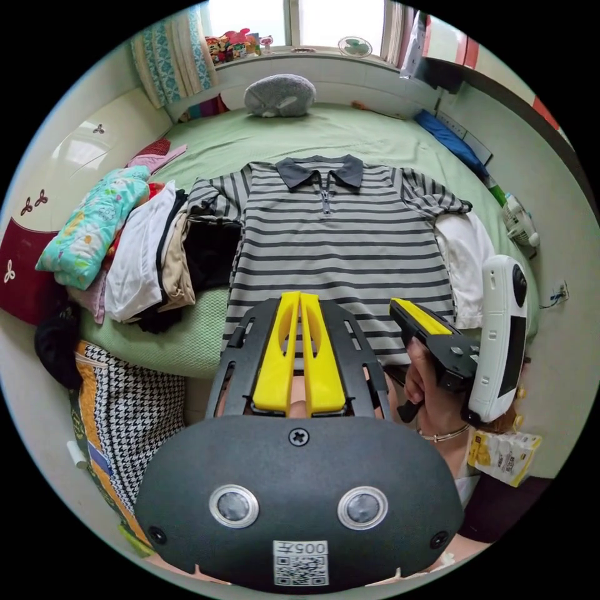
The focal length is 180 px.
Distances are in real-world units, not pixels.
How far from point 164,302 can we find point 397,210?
2.065 feet

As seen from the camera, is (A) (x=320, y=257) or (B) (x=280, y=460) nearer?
(B) (x=280, y=460)

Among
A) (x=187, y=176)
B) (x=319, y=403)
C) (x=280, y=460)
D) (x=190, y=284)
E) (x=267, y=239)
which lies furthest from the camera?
(x=187, y=176)

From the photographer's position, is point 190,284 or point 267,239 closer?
point 190,284

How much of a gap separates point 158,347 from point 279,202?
0.505 meters

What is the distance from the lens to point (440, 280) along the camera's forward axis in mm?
344

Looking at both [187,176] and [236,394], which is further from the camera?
[187,176]

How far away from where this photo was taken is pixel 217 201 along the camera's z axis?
1.350 ft

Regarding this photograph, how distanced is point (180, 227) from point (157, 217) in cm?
8.2

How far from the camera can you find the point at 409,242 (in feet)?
1.259

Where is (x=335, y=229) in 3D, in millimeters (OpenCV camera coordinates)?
(85, -187, 412)

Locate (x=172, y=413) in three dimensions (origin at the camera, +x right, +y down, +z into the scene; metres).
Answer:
(-0.610, 0.516, 0.589)

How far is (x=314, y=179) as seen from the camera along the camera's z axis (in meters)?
0.443

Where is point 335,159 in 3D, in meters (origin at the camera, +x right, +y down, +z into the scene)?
(0.118, -0.512, 0.487)

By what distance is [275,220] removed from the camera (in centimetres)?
42.1

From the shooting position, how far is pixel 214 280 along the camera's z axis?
1.247 feet

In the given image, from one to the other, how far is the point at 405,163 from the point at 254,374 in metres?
0.875

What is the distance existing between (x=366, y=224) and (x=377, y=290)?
180 mm

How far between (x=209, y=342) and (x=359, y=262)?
39.5 cm

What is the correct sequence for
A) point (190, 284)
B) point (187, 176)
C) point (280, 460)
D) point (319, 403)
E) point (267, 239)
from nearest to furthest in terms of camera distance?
point (280, 460)
point (319, 403)
point (190, 284)
point (267, 239)
point (187, 176)

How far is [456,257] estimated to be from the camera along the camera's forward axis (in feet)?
1.070

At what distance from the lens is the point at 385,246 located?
0.389 metres

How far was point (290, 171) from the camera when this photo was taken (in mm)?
457
